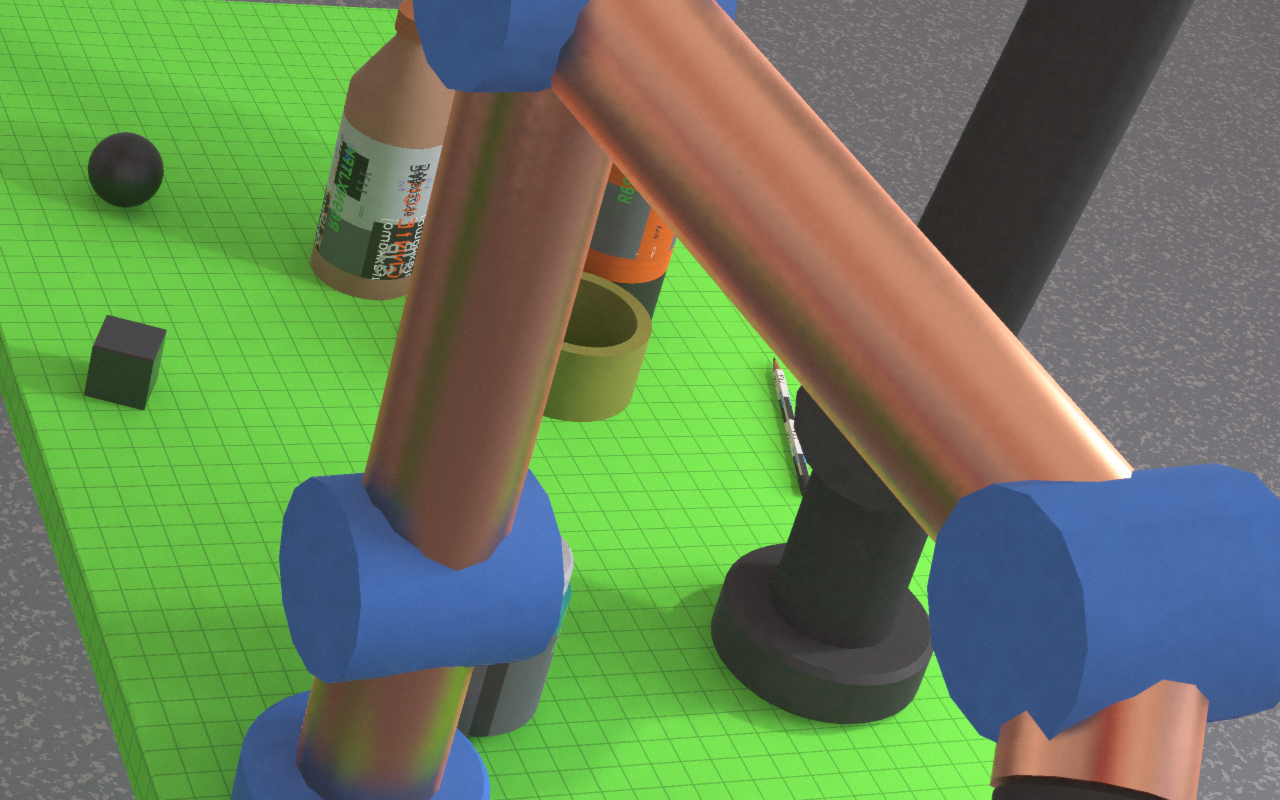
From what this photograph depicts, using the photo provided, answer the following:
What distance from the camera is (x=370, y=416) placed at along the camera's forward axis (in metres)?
1.67

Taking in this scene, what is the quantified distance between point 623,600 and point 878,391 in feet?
1.89

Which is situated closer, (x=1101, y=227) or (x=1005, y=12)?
(x=1101, y=227)

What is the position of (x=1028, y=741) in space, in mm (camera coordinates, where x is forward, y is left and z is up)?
(977, -132, -116)

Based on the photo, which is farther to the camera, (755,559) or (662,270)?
(662,270)

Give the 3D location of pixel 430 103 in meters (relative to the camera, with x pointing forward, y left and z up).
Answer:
(1.705, 0.124, 0.175)

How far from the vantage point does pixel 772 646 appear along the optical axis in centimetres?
152.6

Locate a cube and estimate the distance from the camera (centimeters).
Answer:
(125, 362), 160.0 centimeters

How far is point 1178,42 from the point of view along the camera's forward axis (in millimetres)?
3992

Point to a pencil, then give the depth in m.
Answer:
[788, 426], 1.760 m

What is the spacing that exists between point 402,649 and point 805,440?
0.960ft

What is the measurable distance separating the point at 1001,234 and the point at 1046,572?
44.8cm

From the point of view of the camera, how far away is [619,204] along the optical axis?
1.75m

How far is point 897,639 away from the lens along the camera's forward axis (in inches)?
61.35

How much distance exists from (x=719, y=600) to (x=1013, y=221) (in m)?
0.30

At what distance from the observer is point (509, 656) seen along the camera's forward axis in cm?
130.5

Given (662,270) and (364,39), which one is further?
(364,39)

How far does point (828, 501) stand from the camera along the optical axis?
150.2cm

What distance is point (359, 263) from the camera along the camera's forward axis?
1755 millimetres
